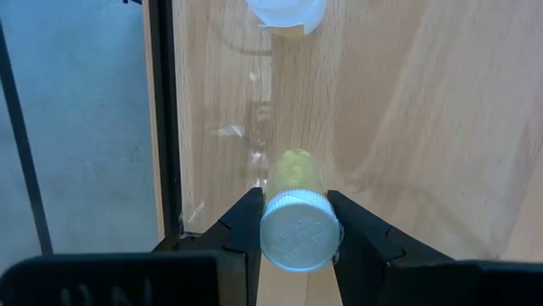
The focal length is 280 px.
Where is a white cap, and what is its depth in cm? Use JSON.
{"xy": [300, 232], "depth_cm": 8.4}
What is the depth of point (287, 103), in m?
0.153
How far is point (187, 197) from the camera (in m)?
0.181
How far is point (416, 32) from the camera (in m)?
0.133
